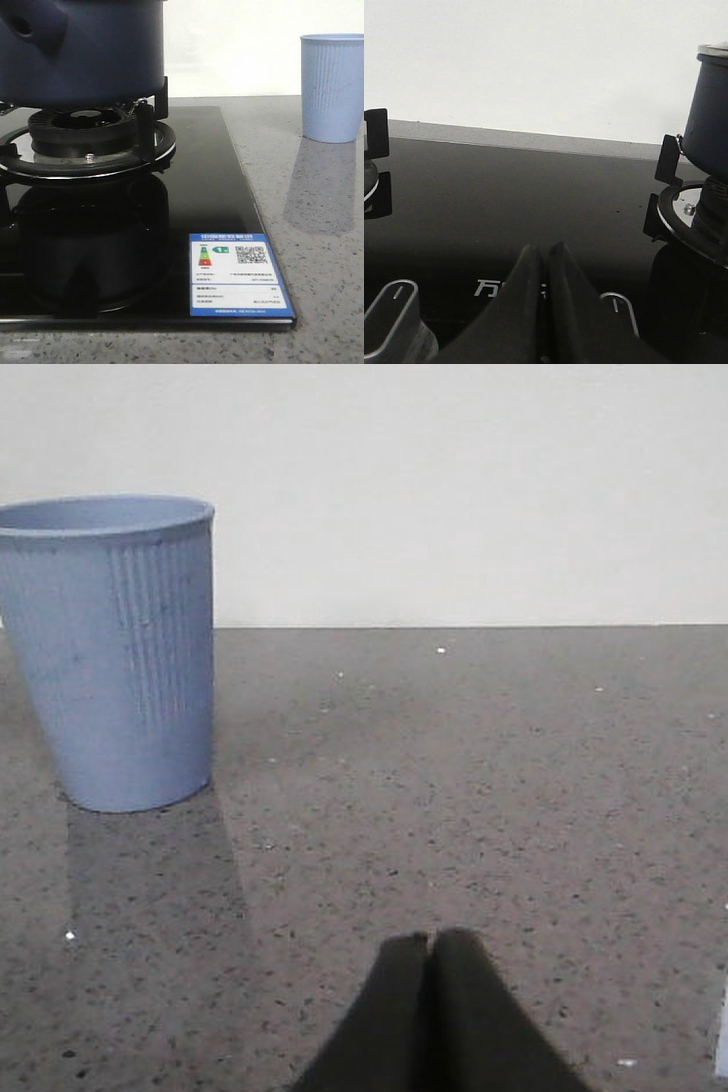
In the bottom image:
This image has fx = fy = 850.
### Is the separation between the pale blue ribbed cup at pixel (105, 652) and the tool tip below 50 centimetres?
yes

